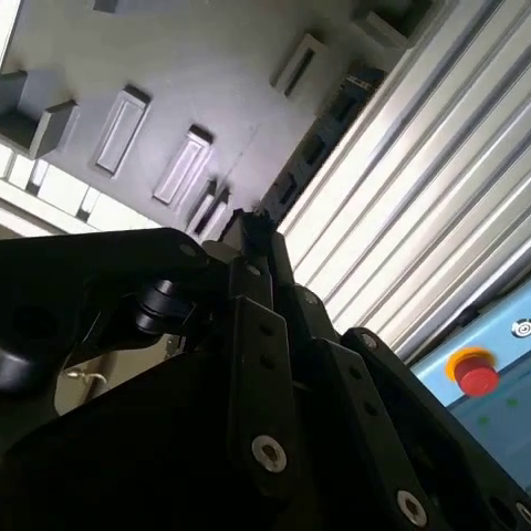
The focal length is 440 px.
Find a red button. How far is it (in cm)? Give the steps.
Location: (477, 376)
Edges: (468, 359), (485, 394)
Size in pixels = sqrt((485 - 468)**2 + (394 - 359)**2) = 39 px
True size ~ 3.0 cm
Depth = focal length * true size / size in pixels = 440 * 3.0 / 39 = 33.8 cm
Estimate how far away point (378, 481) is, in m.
0.06
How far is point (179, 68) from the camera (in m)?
0.27
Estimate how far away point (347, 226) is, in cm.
32.5
